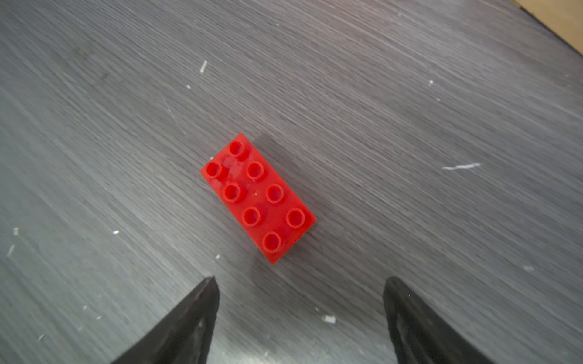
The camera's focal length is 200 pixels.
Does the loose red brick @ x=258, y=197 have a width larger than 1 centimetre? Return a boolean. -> True
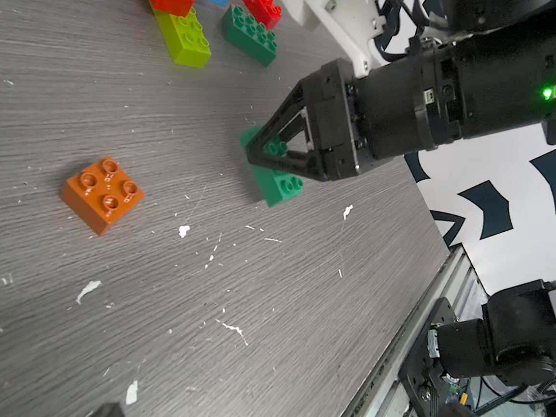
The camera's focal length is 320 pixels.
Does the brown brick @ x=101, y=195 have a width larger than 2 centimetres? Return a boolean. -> True
